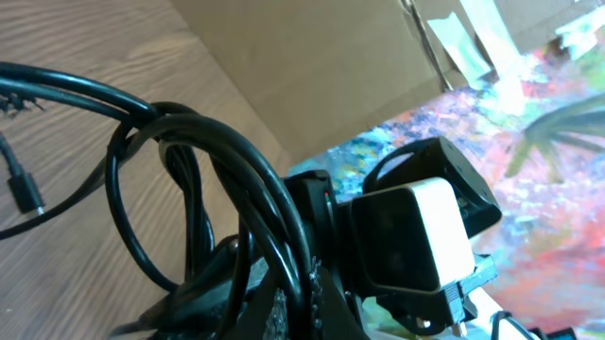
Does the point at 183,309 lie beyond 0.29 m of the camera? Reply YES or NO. NO
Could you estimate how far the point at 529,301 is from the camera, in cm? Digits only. 114.6
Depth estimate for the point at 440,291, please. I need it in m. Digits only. 0.124
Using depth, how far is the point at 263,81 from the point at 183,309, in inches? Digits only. 27.5
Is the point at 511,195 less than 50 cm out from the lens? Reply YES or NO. NO
